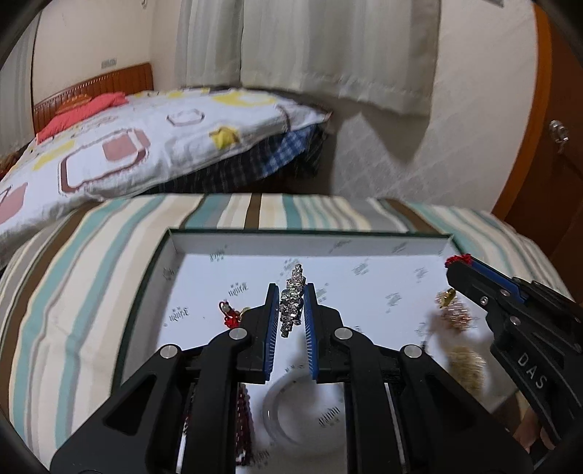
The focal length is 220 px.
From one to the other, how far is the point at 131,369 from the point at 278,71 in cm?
96.9

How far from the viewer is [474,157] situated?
0.519 metres

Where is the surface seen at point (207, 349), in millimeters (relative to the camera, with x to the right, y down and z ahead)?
(-30, 41, 69)

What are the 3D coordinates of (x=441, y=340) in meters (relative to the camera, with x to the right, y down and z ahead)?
(0.141, 0.100, 0.161)

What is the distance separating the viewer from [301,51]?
23.18 inches

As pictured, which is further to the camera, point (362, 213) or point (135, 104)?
point (135, 104)

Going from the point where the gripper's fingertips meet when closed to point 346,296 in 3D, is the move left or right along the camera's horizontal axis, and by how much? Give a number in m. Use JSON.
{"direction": "right", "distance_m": 0.050}

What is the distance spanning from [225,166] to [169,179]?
189 millimetres

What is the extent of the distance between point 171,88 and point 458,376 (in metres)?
2.356

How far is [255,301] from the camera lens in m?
0.187

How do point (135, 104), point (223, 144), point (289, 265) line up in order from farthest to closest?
1. point (135, 104)
2. point (223, 144)
3. point (289, 265)

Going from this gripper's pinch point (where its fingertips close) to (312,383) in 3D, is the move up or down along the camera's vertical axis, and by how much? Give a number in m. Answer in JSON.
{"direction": "down", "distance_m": 0.073}

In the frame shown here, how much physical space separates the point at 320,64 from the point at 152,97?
116.8cm

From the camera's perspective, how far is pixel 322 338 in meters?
0.078

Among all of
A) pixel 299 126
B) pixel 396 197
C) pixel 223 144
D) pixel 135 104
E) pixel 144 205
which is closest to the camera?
pixel 144 205

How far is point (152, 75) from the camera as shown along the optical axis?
5.133 ft

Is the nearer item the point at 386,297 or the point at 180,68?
the point at 386,297

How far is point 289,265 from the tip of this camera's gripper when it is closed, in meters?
0.089

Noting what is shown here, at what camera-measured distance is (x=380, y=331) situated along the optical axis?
0.171 metres

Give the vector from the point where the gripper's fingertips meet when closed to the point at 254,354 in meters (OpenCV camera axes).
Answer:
(-0.013, 0.008, -0.059)

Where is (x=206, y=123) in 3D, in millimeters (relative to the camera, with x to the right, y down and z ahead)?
(-241, -316, 547)

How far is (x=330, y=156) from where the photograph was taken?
2.968 feet

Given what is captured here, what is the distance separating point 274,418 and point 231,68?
1.261 m

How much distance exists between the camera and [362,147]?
786mm

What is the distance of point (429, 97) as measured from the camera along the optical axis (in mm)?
513

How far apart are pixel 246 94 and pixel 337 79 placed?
1.227ft
